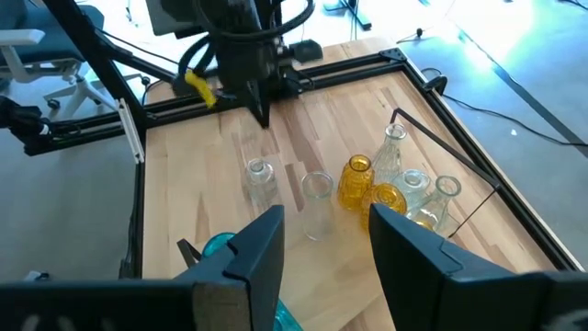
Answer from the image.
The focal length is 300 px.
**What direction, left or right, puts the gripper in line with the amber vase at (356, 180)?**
right

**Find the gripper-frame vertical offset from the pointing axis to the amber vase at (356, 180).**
14.3 centimeters down

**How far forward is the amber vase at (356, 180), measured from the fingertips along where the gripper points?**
approx. 36.2 centimeters

